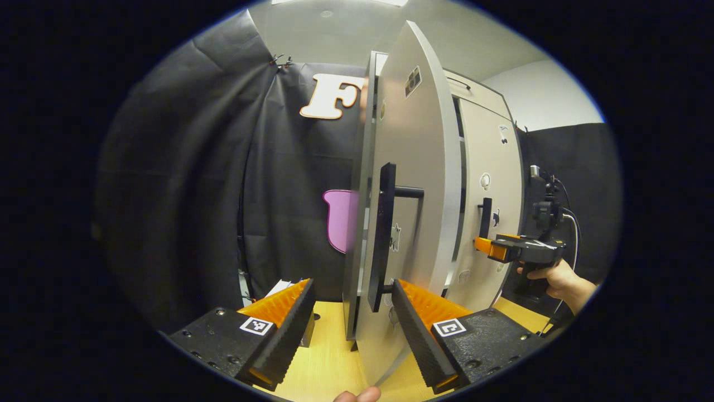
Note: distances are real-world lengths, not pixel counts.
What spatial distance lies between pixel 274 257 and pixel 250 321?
2.034 ft

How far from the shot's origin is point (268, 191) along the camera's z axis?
57.9cm

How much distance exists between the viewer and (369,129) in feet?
1.157

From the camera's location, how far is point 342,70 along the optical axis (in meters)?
0.630

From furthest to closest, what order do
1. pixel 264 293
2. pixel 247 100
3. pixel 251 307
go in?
pixel 264 293 → pixel 247 100 → pixel 251 307

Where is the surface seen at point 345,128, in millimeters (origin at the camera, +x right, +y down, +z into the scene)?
(-46, -336, 640)

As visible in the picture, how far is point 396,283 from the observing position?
0.430 ft

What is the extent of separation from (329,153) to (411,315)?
636 mm

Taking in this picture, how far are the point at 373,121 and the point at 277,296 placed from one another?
39.2 cm

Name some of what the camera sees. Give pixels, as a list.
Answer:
- table (328, 357)
- cabinet (479, 95)

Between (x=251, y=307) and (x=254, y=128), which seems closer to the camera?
(x=251, y=307)

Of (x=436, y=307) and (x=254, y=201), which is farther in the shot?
(x=254, y=201)

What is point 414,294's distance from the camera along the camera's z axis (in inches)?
4.41

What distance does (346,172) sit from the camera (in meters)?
0.644

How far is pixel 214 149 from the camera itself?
371 mm

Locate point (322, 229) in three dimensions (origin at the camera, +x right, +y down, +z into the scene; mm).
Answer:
(-127, 105, 638)

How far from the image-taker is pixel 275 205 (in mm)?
596

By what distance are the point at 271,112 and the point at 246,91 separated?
0.518 feet
